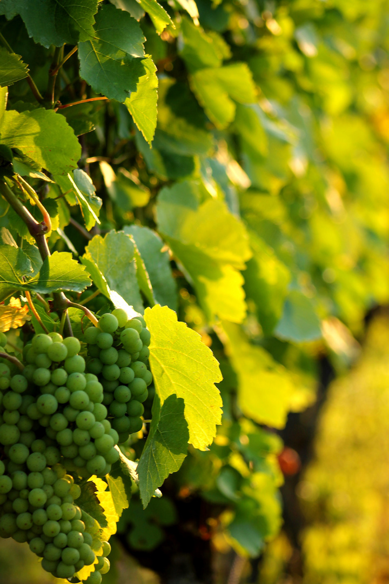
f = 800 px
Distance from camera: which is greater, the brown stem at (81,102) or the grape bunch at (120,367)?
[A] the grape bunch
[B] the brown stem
[B] the brown stem

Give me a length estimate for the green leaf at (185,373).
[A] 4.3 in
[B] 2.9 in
[A] 4.3 in

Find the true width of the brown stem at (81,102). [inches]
0.1 in.

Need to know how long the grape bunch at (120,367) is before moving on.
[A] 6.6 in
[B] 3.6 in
[B] 3.6 in

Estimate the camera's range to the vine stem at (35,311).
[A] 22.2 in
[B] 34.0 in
[A] 22.2 in

